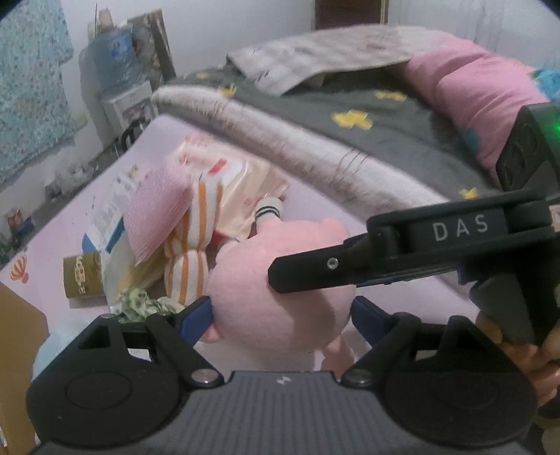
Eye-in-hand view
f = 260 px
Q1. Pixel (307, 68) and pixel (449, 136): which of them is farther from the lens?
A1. pixel (307, 68)

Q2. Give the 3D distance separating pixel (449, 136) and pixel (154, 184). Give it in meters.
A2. approx. 0.487 m

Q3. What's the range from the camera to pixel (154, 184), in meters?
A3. approx. 0.217 m

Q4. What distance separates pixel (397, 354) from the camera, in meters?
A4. approx. 0.070 m

